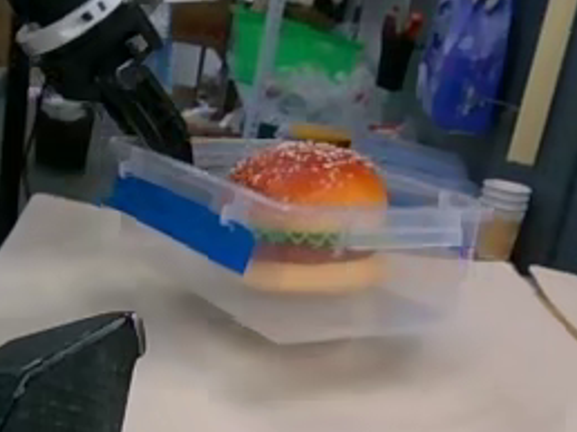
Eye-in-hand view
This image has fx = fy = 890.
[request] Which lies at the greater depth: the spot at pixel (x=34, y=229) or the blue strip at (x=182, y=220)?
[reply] the spot at pixel (x=34, y=229)
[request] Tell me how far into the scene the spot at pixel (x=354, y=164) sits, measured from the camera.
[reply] 47.7 centimetres
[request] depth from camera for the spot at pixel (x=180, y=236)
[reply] 43.2 centimetres
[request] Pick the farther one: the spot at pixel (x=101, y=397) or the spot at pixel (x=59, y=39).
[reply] the spot at pixel (x=59, y=39)
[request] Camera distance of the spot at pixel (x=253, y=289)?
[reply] 42.5 centimetres
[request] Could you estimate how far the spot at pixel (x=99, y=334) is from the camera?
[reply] 9.6 centimetres
